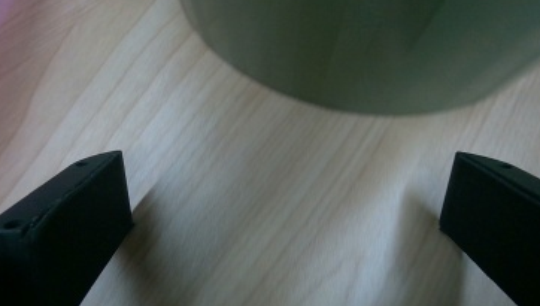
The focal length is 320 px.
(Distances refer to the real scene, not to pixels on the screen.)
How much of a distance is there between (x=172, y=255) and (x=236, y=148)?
39mm

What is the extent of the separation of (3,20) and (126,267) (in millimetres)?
117

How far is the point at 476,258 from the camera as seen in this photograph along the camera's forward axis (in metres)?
0.077

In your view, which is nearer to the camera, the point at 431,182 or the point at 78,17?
the point at 431,182

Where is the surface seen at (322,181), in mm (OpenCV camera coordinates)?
(17, 9, 105)

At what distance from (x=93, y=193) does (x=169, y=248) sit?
0.033m

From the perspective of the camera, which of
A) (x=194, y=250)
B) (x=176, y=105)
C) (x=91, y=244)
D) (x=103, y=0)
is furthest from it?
(x=103, y=0)

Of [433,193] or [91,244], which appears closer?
[91,244]

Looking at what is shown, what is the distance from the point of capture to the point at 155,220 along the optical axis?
97mm

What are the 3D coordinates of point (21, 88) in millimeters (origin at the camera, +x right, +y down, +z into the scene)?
(-92, -24, 115)

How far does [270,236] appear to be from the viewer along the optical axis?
0.317ft

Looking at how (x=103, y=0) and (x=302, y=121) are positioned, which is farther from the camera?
(x=103, y=0)

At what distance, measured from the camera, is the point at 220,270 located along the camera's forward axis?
9.2cm

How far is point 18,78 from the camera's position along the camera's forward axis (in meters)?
0.117

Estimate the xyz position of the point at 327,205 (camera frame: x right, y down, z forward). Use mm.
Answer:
(18, 16, 101)

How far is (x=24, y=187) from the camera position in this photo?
0.100 meters

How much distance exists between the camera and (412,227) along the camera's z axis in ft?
0.327

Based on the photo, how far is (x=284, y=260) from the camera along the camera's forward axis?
9.4cm

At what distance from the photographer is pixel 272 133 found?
11.1 centimetres

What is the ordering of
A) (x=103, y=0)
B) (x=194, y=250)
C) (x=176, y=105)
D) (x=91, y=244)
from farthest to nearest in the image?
(x=103, y=0), (x=176, y=105), (x=194, y=250), (x=91, y=244)

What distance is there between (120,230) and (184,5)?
0.097 meters

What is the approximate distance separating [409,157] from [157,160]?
0.084 meters

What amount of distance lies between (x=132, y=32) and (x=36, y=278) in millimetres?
103
